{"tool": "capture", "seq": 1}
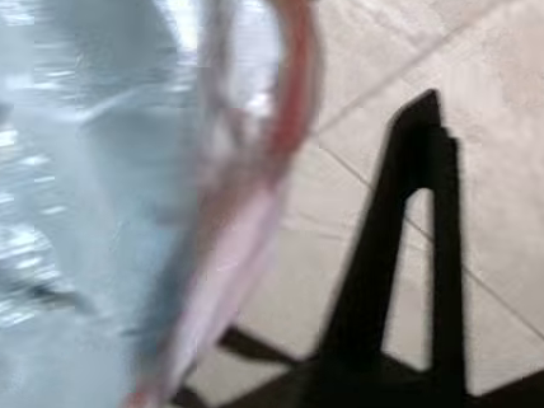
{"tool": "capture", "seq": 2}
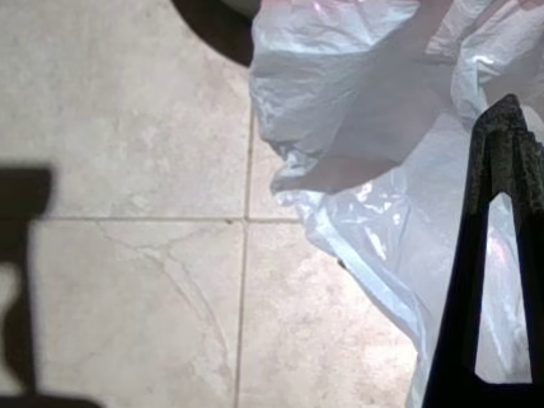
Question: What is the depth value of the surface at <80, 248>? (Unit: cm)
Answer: around 74.6 cm

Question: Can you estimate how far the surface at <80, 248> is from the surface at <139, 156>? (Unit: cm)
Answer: around 8.9 cm

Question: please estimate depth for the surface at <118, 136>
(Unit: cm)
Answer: around 75.5 cm

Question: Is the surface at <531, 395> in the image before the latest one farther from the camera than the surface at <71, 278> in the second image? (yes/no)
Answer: no

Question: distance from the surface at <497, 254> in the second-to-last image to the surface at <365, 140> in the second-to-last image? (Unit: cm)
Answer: around 11.5 cm

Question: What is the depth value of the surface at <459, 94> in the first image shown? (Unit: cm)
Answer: around 43.6 cm

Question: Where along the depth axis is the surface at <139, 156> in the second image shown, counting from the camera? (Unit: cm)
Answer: around 74.8 cm

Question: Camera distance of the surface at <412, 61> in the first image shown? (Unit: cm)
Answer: around 43.0 cm

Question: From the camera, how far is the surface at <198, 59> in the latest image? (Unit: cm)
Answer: around 75.1 cm

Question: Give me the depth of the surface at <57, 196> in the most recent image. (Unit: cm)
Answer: around 75.8 cm

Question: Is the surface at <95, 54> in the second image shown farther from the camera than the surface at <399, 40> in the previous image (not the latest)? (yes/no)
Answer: yes

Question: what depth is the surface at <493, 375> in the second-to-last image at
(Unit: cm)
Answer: around 58.4 cm

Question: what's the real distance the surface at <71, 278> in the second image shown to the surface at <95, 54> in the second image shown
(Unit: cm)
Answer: around 19.5 cm

